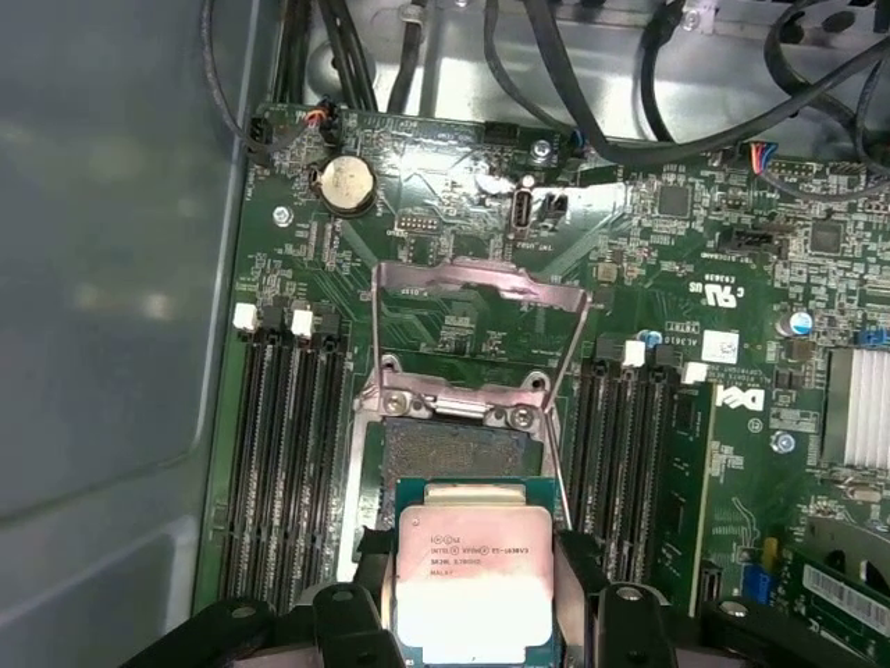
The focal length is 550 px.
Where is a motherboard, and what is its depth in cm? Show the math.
Position in the image: (467, 299)
Edge pixels: (225, 357), (880, 366)
Size in the image = √((880 − 225)² + (366 − 357)²) = 655 px
Physical size ≈ 23.7 cm
Distance = focal length × physical size / size in the image = 550 × 23.7 / 655 = 19.9 cm
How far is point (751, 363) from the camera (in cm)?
20.5
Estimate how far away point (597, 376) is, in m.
0.199
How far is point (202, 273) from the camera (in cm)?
19.1
